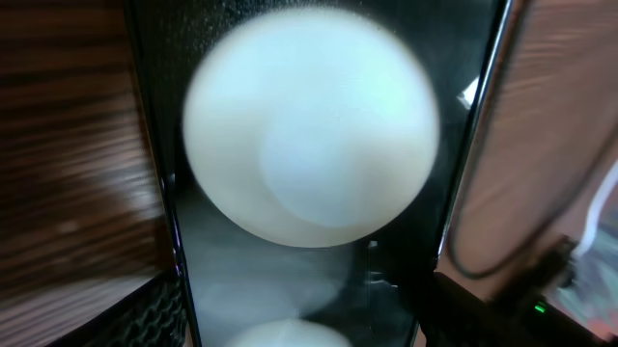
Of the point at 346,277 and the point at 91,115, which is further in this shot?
the point at 346,277

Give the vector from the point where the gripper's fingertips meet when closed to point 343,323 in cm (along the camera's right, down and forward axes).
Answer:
(1.2, 1.4, 0.4)

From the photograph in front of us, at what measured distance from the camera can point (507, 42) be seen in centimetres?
14.8

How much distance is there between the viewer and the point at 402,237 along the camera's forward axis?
0.285 ft

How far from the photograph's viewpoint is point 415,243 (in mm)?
88

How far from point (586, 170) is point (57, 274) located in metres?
0.441

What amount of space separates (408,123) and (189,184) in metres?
0.054

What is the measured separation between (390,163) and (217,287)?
0.060 metres

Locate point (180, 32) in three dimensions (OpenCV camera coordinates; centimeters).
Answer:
(-2.6, -2.9, 6.3)

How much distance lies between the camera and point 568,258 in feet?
1.393

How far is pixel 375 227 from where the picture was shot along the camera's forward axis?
8.5 centimetres

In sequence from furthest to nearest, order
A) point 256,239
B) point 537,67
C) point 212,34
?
point 537,67 > point 256,239 > point 212,34

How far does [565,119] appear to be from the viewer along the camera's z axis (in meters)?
0.234

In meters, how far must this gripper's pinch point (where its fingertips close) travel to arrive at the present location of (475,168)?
0.142

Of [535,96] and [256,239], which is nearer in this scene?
[256,239]

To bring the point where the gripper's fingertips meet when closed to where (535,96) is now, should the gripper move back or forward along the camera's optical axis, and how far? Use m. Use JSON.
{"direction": "forward", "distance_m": 0.095}

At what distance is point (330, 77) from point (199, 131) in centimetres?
3.2

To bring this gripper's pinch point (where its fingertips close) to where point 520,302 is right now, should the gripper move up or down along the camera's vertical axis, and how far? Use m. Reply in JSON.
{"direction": "down", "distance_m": 0.113}

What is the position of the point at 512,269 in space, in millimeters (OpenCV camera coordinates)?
(229, 108, 352)

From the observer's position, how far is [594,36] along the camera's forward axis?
0.197 metres

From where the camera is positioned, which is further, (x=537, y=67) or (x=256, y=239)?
(x=537, y=67)

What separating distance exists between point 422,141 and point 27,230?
9.7cm

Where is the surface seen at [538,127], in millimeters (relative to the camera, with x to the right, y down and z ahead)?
(157, -32, 213)

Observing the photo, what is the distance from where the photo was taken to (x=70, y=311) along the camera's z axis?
8.9 centimetres

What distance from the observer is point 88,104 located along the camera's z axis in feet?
0.228

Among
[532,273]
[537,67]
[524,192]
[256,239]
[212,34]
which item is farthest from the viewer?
[532,273]
